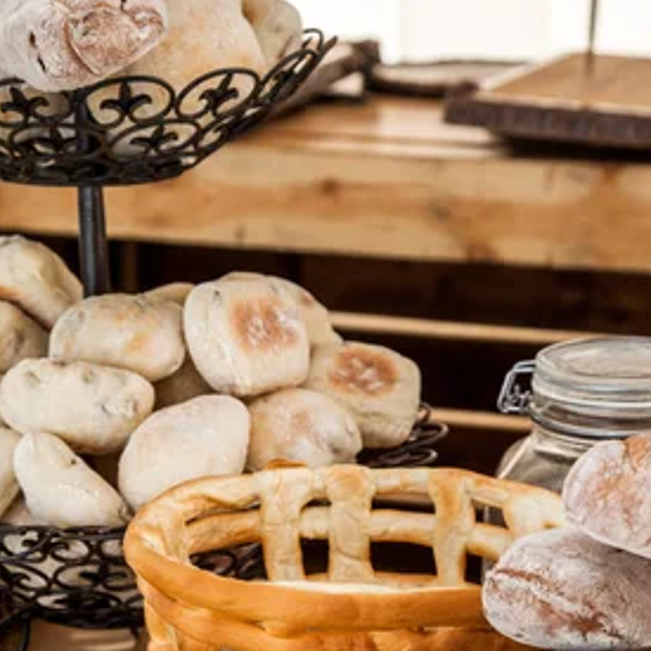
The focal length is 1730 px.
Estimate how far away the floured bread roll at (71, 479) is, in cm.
104.0
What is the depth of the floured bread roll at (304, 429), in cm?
107.6
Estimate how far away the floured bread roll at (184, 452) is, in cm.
103.1
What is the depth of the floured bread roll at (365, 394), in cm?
113.4
